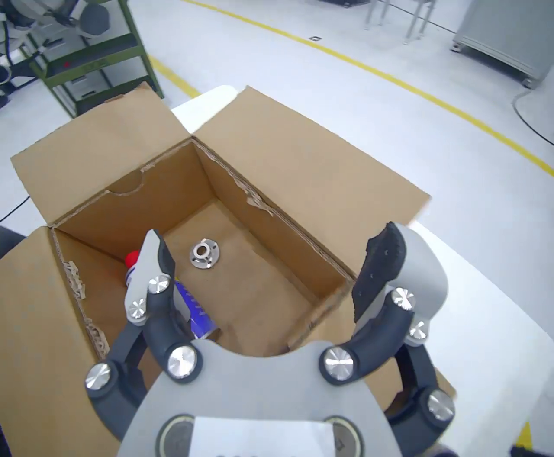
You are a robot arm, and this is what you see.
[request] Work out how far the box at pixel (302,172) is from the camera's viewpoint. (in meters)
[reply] The depth is 0.246 m.
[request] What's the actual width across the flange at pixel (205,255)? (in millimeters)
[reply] Around 56 mm, I'd say.
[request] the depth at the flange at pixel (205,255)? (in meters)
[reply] I'd say 0.365 m.
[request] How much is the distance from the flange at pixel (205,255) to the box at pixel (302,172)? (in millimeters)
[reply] 226 mm or so.
